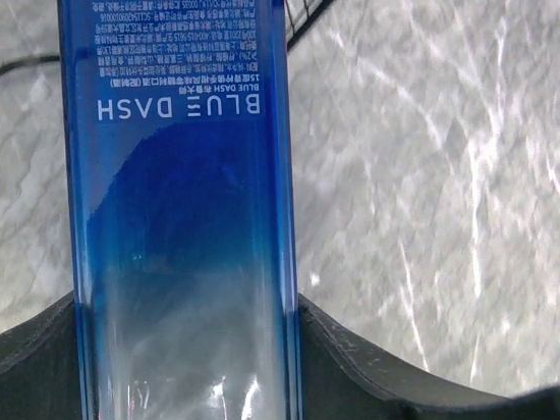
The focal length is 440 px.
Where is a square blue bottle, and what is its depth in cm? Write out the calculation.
Position in the image: (173, 63)
Opposite edges: (74, 249), (292, 239)
Size in the image = sqrt((292 - 74)^2 + (249 - 239)^2) = 218 px
Physical size ≈ 5.9 cm
Distance from the camera = focal length * physical size / size in the image = 440 * 5.9 / 218 = 11.9 cm
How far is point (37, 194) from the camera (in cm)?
18.0
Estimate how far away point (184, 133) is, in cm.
11.7
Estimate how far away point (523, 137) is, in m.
0.247
